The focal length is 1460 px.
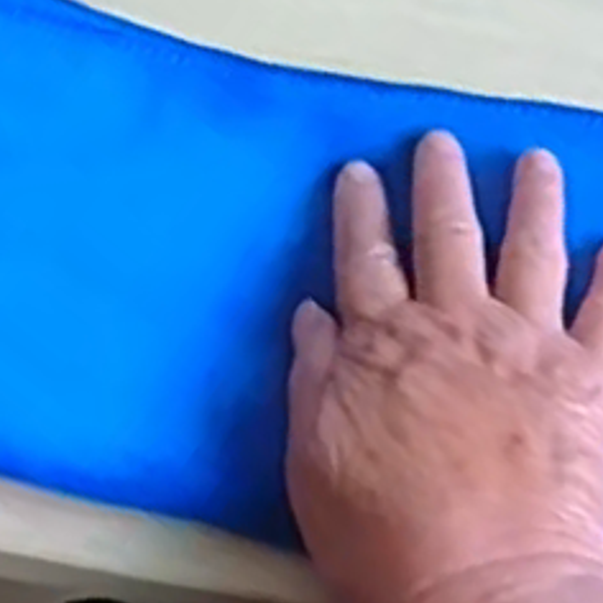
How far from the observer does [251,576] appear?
0.41 meters

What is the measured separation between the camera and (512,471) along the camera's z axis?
0.37m

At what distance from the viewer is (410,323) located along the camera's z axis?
0.41 metres

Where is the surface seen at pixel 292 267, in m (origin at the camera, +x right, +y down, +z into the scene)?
(-0.003, -0.011, 0.450)

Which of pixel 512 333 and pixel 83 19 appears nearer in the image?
pixel 512 333

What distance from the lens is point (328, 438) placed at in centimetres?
38.6

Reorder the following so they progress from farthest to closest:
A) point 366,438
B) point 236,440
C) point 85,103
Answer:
point 85,103
point 236,440
point 366,438

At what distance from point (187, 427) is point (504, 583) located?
0.378ft

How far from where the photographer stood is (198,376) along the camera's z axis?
1.410ft

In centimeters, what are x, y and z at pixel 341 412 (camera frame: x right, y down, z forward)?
(1.1, 3.0, 39.1)

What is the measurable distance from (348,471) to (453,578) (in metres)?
0.04

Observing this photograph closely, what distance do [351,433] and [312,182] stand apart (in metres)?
0.11

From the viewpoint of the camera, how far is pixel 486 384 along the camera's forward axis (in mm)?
387

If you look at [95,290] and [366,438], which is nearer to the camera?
[366,438]

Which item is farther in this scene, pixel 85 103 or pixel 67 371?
pixel 85 103

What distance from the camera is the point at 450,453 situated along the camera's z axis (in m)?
0.37

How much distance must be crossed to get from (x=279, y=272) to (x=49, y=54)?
106 mm

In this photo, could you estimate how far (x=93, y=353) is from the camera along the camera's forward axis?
0.43m

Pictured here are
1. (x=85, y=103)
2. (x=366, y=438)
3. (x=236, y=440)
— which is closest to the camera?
(x=366, y=438)

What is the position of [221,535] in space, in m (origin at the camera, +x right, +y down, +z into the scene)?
(-0.023, 0.066, 0.415)

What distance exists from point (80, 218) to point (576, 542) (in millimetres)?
182

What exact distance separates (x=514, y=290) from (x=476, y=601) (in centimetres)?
10.7

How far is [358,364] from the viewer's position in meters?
0.40
